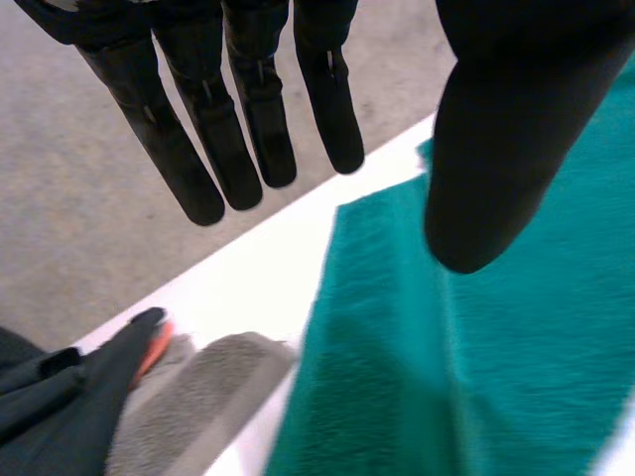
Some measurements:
sensor-to-spot at column 15, row 132 distance:
20 in.
farther one between the spot at column 54, row 60 and the spot at column 376, row 84:
The spot at column 376, row 84.
farther object (the spot at column 153, row 261 | the spot at column 60, row 80):
The spot at column 153, row 261.
sensor-to-spot at column 86, row 448 distance:
9 in.
depth at the spot at column 36, row 179:
21 in.
